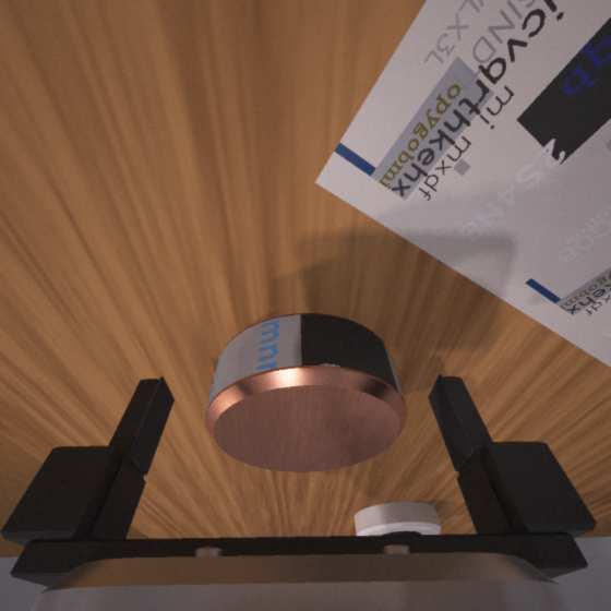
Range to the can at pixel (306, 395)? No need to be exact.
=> 10 cm
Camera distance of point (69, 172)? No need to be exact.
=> 9 cm
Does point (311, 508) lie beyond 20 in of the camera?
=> No
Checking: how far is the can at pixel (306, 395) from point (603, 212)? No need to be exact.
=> 12 cm
